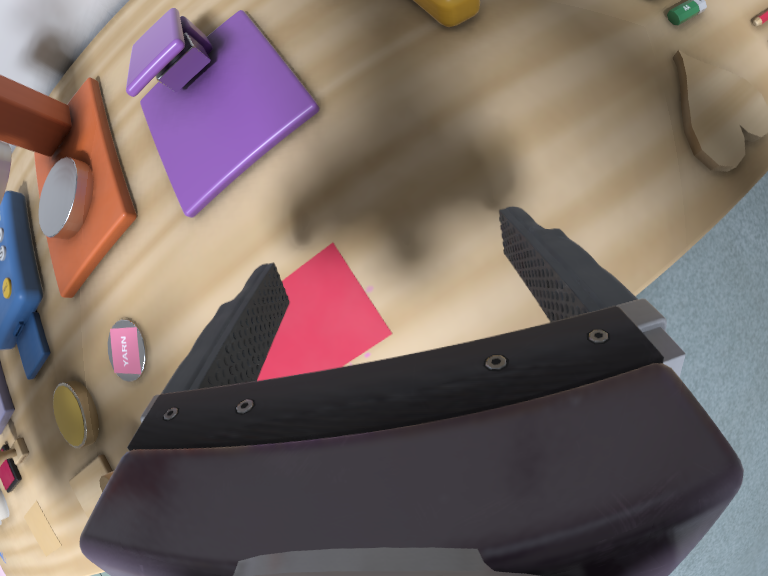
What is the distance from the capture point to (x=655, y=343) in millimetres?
72

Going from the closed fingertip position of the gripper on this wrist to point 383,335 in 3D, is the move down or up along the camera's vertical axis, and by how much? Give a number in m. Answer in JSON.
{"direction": "down", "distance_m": 0.044}

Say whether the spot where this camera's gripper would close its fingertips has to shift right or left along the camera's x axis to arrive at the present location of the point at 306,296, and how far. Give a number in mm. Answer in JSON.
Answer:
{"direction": "left", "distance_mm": 53}

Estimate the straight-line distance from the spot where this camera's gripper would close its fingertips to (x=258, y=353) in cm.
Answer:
7.6

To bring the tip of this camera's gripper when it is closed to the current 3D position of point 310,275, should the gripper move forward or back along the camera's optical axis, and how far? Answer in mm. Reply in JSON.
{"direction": "forward", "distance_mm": 64}

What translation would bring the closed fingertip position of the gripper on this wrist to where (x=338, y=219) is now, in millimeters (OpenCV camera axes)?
(-32, -30, 63)

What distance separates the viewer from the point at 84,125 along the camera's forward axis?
0.30 meters

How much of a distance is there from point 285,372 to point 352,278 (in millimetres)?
79

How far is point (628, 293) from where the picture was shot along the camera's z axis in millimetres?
90

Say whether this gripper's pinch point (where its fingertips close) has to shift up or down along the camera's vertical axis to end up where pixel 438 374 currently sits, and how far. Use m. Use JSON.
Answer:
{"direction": "down", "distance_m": 0.030}

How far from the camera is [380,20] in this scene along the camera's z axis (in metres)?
0.25

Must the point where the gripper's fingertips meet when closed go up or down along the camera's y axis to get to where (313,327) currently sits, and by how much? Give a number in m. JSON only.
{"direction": "down", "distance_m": 0.040}

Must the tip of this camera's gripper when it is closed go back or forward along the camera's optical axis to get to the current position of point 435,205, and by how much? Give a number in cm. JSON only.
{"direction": "forward", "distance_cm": 5.0}

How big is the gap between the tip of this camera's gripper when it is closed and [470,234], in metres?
0.07

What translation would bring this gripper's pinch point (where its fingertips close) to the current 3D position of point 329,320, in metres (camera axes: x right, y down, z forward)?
(-0.037, 0.036, 0.060)

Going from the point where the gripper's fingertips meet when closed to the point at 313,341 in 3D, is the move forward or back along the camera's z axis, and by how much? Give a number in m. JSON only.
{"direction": "forward", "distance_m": 0.062}

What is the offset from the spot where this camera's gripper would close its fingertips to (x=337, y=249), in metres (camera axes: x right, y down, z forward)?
(-0.032, -0.010, 0.061)

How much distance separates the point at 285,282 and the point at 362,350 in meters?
0.07

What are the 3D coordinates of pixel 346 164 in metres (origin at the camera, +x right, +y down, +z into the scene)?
(-0.025, -0.082, 0.248)

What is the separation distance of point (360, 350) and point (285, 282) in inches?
2.68
